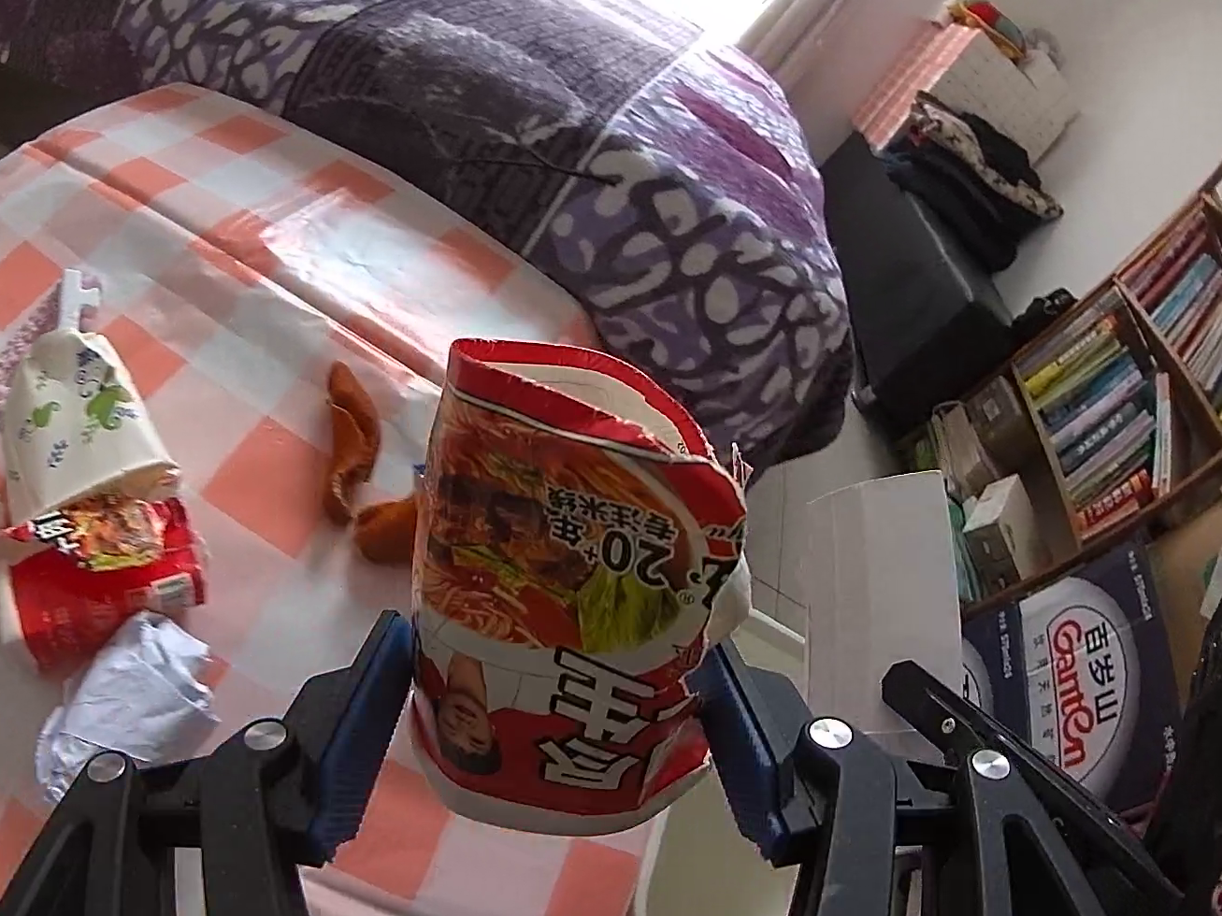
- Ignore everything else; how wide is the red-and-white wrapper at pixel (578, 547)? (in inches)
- Approx. 2.0 inches.
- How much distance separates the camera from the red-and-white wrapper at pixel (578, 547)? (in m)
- Approx. 0.085 meters.
